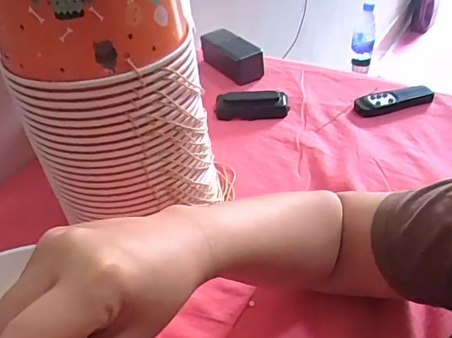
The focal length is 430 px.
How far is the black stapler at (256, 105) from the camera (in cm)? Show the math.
Edges: (215, 108), (288, 105)
True size across the view ≈ 10.8 cm
Apparent size = √((288 − 215)² + (108 − 105)²) = 73 px
Depth = focal length × true size ÷ apparent size = 430 × 10.8 ÷ 73 = 63.6 cm
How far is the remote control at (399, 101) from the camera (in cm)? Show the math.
Edges: (353, 108), (434, 94)
True size across the view ≈ 11.9 cm
Apparent size = √((434 − 353)² + (108 − 94)²) = 82 px
Depth = focal length × true size ÷ apparent size = 430 × 11.9 ÷ 82 = 62.4 cm
